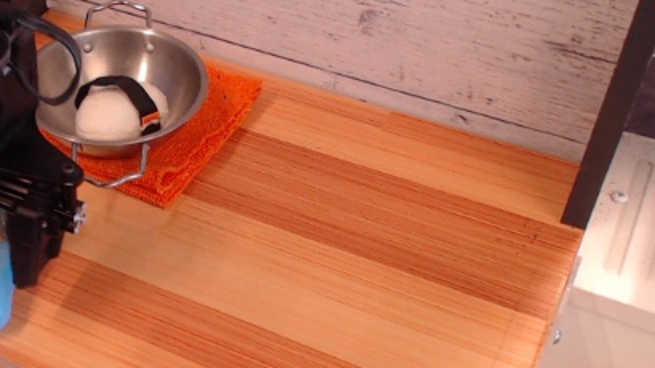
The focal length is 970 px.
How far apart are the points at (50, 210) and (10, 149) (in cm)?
2.9
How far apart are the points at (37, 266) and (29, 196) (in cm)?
3.3
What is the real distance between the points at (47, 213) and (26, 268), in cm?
3.3
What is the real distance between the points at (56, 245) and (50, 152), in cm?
5.5
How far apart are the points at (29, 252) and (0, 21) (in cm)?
10.1
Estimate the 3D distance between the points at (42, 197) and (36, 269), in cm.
3.7
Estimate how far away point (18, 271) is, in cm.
41.3
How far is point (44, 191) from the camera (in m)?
0.39
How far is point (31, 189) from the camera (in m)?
0.39
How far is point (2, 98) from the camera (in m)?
0.38
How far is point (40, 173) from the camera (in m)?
0.38
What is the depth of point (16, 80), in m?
0.38
